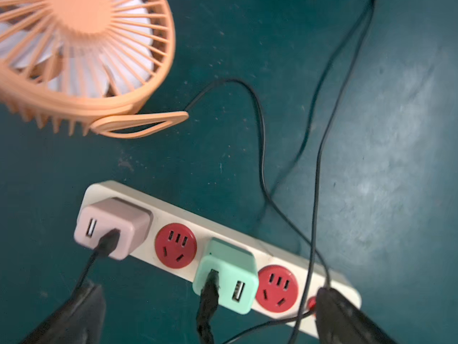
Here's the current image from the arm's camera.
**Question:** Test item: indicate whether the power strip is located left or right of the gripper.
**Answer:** left

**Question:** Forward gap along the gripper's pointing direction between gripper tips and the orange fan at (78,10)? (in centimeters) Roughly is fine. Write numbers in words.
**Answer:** eleven centimetres

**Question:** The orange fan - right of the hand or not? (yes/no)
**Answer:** no

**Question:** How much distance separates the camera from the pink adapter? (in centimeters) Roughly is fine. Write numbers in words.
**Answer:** sixteen centimetres

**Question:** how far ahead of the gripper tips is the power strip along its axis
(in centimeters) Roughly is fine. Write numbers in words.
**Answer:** nine centimetres

